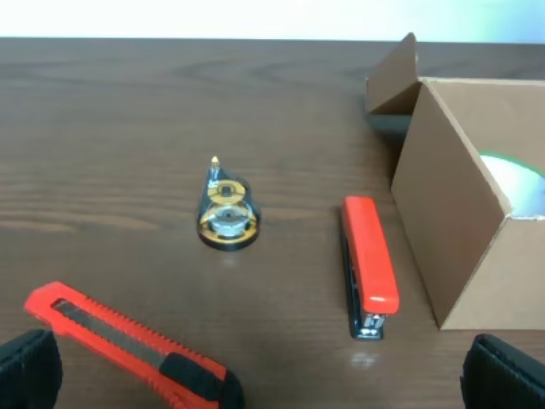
[request] depth of the red cutter at (136,365)
No need to be exact. Write numbers in words.
[reply] twenty-three centimetres
[request] The point at (258,255) vs the point at (35,107): is the first one farther from the camera?
[reply] no
[request] Quick one: depth of the point at (96,135)? No need to be exact. Write numbers in words.
[reply] forty centimetres
[request] please estimate depth for the point at (274,335)
No need to be exact. Write numbers in words.
[reply] twenty-six centimetres
